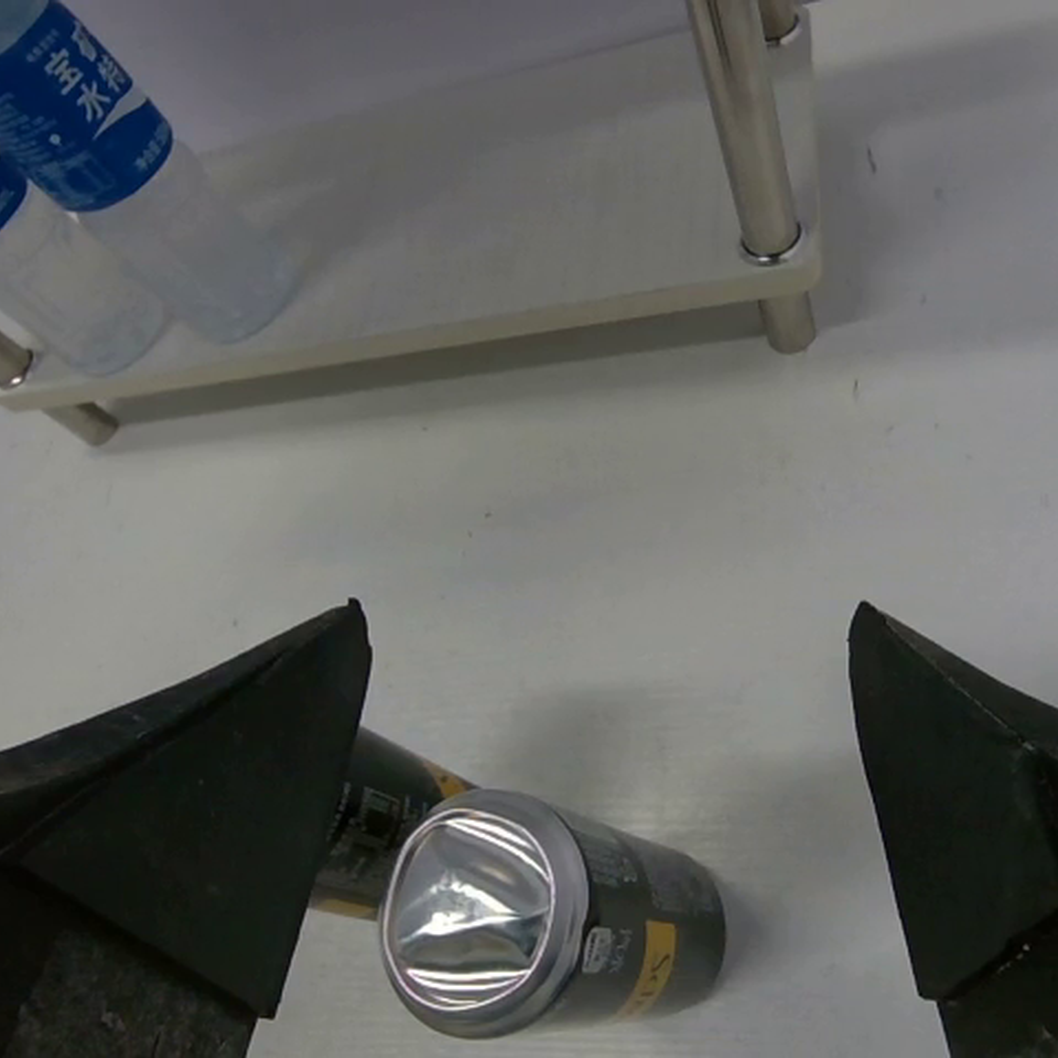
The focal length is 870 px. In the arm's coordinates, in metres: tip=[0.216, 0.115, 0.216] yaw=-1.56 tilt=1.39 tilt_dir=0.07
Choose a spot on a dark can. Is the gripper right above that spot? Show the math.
Dark can: at (389, 792)
Where the gripper would land: (797, 839)
Error right in the picture ≈ -0.110 m
Error up in the picture ≈ 0.001 m
Picture right, in the arm's axes = (cos(yaw), sin(yaw)) = (cos(-1.56), sin(-1.56)) = (0.011, -1.000)
Picture up, in the arm's axes = (-sin(yaw), cos(yaw)) = (1.000, 0.011)
Move = error right × picture right + error up × picture up = -0.110 × (0.011, -1.000) + 0.001 × (1.000, 0.011) = (0.000, 0.110) m
New position = tip + move = (0.216, 0.115) + (0.000, 0.110) = (0.216, 0.225) m
Length of the move = √(0.000² + 0.110²) = 0.110 m
Lined up (within 0.02 m)? 0.110 ≥ 0.02, so no
